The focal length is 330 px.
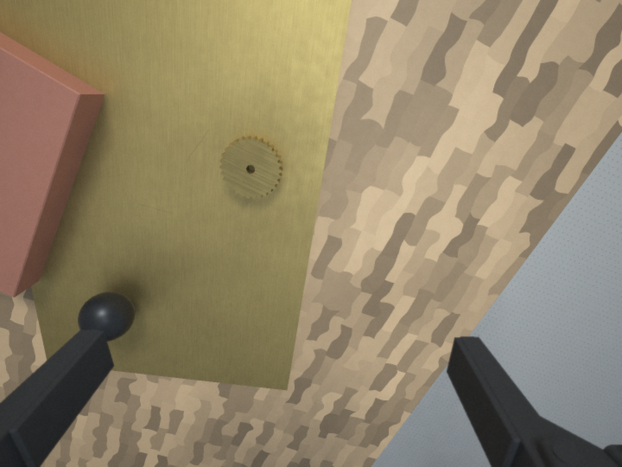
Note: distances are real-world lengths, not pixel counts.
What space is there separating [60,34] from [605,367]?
1.74 meters

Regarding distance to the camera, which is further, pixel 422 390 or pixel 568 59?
pixel 422 390

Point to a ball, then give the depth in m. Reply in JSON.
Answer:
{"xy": [107, 314], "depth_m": 0.270}

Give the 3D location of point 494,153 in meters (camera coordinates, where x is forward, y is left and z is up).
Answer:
(0.255, -0.144, 0.062)

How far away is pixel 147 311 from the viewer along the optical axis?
31.1 centimetres

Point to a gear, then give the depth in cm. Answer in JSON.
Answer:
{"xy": [253, 156], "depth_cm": 24.3}

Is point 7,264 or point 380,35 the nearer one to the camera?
point 380,35

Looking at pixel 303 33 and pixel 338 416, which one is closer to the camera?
pixel 303 33

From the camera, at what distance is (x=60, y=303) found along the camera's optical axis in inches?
12.12

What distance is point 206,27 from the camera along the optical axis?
0.723 ft

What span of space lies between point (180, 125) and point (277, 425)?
0.33m

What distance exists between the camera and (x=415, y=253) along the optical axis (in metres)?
0.29

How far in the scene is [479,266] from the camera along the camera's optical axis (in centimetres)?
29.4

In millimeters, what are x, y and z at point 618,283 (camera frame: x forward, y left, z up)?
(1079, -1017, -165)

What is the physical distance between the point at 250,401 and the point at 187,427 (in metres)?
0.09

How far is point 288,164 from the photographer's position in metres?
0.26

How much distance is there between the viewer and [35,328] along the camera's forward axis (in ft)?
1.06

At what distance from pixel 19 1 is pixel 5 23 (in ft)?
0.06

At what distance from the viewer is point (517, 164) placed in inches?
10.16
